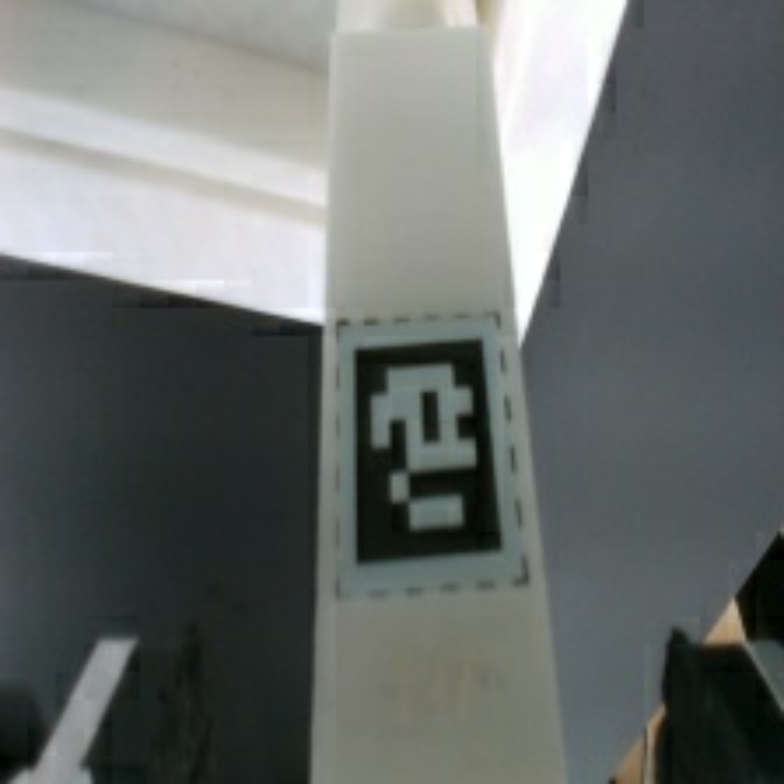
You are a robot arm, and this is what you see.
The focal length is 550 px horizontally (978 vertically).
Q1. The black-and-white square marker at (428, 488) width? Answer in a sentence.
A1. I'd estimate 25 millimetres.

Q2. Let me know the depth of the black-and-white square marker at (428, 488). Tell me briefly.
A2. Somewhere near 79 millimetres.

